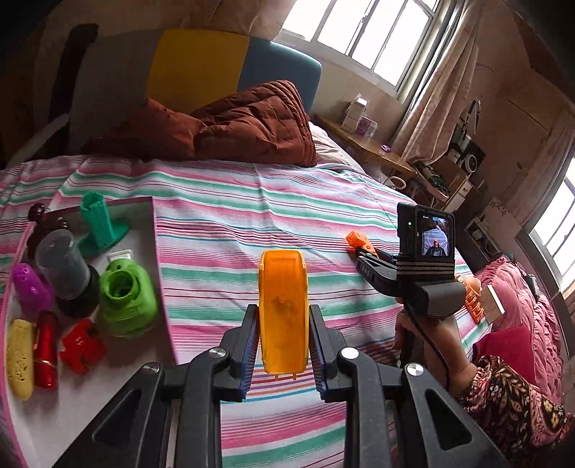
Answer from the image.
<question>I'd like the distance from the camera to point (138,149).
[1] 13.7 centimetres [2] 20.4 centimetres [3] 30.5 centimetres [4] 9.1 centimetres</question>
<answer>3</answer>
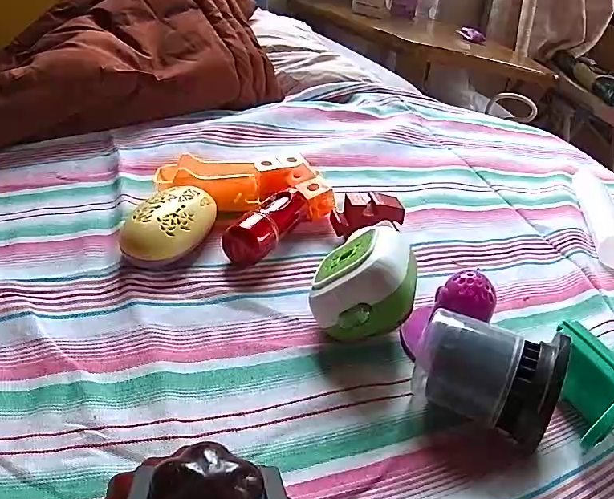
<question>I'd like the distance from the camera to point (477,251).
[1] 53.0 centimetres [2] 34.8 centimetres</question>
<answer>2</answer>
